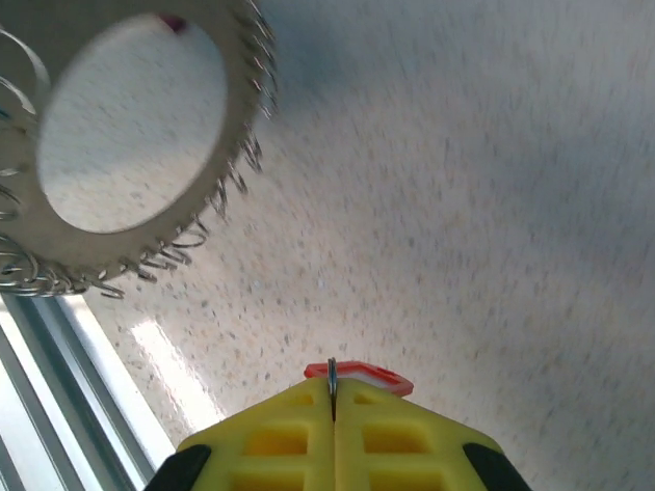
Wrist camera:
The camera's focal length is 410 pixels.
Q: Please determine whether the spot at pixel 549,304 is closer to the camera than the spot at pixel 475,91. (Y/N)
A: Y
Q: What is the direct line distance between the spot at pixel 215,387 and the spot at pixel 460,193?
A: Straight line: 19.5 centimetres.
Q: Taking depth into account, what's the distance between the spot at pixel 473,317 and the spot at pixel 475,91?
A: About 15.8 centimetres.
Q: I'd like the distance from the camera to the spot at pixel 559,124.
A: Roughly 26.8 centimetres from the viewpoint.
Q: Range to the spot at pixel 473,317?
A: That's 23.8 centimetres.
